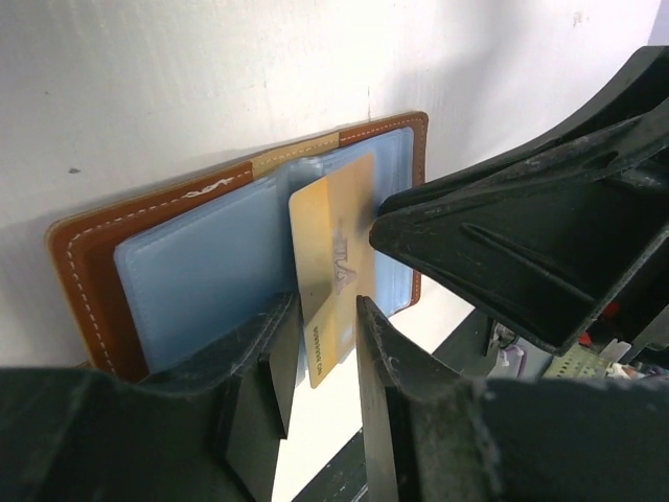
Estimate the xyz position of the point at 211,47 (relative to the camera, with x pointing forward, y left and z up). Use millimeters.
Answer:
(110, 34, 56)

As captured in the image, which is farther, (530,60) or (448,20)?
(530,60)

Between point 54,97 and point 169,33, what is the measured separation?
0.103ft

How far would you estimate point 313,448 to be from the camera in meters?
0.228

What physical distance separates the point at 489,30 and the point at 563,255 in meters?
0.135

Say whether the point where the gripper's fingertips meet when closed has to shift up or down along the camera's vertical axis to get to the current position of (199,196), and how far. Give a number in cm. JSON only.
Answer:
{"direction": "up", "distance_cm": 3.3}

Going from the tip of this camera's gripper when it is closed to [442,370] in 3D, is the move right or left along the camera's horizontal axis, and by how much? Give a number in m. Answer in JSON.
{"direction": "right", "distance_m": 0.025}

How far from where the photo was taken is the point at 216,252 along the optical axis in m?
0.124

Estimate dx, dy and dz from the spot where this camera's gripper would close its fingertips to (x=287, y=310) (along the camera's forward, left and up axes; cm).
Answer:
(-2.7, 1.1, 0.0)

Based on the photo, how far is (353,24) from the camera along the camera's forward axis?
14.3 cm

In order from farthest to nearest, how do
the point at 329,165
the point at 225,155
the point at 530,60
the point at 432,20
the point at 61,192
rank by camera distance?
1. the point at 530,60
2. the point at 432,20
3. the point at 329,165
4. the point at 225,155
5. the point at 61,192

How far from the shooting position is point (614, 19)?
351mm

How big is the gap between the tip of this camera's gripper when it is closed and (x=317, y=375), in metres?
0.040

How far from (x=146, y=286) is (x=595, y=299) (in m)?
0.142

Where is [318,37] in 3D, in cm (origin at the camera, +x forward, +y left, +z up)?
(13.4, 0.7, 7.2)

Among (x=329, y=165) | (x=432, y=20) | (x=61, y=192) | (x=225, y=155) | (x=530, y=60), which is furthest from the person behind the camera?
(x=530, y=60)

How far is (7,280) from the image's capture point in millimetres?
94

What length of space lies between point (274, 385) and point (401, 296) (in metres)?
0.132

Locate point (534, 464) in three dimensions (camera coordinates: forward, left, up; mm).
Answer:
(30, -14, -16)

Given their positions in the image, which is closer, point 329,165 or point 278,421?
point 278,421

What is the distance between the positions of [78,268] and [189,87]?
0.179ft

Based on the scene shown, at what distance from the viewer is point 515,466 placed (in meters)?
0.030

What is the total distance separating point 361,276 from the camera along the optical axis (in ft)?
0.600

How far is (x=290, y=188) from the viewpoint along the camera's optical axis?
0.140 meters

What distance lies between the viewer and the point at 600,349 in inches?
5.63

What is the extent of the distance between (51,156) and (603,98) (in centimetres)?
18.3

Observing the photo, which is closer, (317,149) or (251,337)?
(251,337)
